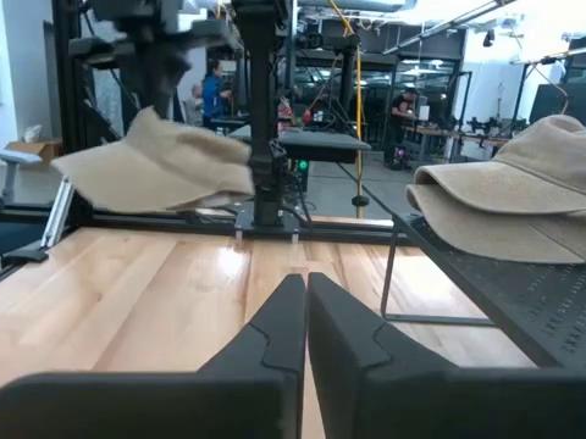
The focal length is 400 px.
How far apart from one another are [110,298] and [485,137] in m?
5.15

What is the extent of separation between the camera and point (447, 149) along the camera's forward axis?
5.03m

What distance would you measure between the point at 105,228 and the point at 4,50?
203.61 inches

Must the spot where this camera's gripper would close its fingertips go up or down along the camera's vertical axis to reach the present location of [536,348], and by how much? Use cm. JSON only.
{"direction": "down", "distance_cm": 5.6}

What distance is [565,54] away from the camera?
15.131 feet

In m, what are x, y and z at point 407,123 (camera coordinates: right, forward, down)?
(1.442, 5.096, -1.218)

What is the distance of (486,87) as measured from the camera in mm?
4965

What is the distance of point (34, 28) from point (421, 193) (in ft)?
19.30

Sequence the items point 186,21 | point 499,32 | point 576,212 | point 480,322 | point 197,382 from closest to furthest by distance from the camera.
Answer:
point 197,382
point 576,212
point 186,21
point 480,322
point 499,32

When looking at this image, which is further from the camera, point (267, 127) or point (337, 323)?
point (267, 127)

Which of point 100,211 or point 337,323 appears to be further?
point 100,211

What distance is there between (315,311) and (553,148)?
355 millimetres

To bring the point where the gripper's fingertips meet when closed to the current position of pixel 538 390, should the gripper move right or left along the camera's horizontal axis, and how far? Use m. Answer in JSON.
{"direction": "right", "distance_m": 0.017}

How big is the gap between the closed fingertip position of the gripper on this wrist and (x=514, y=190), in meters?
0.29

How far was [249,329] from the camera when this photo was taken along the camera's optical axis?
0.07 meters

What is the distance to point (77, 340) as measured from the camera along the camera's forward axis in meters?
0.41

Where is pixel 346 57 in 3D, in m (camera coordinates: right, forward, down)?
(0.204, 1.543, -0.628)

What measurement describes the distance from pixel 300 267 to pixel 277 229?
13.9cm

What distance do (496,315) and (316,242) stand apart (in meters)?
0.51

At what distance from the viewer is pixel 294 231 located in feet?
2.52

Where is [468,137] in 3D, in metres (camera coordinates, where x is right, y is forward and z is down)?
(2.107, 4.866, -0.995)

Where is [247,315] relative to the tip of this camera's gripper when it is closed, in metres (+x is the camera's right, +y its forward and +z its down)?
(-0.062, 0.380, 0.100)

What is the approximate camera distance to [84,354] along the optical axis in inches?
15.20

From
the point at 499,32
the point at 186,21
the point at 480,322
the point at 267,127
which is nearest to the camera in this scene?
the point at 186,21

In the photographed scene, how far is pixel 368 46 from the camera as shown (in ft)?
16.89

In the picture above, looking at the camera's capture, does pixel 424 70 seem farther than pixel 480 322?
Yes

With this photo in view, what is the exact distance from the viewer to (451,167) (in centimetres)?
39.2
